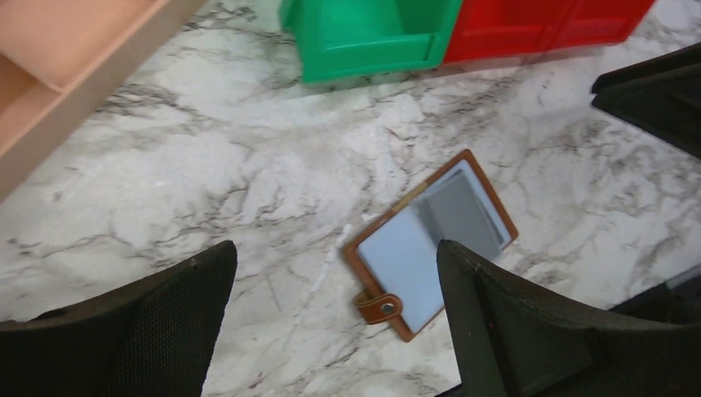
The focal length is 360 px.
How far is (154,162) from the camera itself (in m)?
0.250

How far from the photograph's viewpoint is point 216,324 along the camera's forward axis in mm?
124

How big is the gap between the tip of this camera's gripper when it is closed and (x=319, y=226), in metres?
0.144

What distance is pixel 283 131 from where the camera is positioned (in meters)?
0.283

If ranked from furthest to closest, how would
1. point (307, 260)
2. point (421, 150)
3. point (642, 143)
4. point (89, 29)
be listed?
point (642, 143)
point (421, 150)
point (307, 260)
point (89, 29)

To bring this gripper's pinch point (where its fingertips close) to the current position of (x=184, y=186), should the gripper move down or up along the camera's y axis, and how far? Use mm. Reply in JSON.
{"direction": "up", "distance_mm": 30}

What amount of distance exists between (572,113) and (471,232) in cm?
19.5

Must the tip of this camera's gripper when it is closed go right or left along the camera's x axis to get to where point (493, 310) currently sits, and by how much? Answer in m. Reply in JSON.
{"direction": "right", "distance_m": 0.043}

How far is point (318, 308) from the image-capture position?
29.0cm

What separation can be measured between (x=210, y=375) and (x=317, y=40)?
248mm

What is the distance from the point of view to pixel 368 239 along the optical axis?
29.5 cm

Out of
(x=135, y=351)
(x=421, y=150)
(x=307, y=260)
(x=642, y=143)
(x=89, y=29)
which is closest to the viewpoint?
(x=135, y=351)

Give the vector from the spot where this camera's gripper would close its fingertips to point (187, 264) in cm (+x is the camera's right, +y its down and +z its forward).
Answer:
(-4.4, 0.0, -3.9)

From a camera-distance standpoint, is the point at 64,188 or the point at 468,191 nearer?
the point at 64,188

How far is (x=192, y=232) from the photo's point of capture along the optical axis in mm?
258

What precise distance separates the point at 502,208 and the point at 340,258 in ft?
0.551

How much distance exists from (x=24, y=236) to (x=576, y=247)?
48.5cm

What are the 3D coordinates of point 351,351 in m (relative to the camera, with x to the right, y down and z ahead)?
(-0.002, 0.124, 0.300)

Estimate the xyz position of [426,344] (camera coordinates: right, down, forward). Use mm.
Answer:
(66, 128, 325)

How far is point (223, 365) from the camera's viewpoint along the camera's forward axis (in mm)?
264

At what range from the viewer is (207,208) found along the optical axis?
0.861 feet

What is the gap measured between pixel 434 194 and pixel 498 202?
76 mm

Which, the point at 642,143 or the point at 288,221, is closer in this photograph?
the point at 288,221

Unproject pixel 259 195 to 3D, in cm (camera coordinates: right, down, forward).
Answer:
(-7.2, -0.6, 27.6)

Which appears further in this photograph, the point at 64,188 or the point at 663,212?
the point at 663,212

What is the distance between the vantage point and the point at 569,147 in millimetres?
392

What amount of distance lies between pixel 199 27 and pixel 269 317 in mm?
223
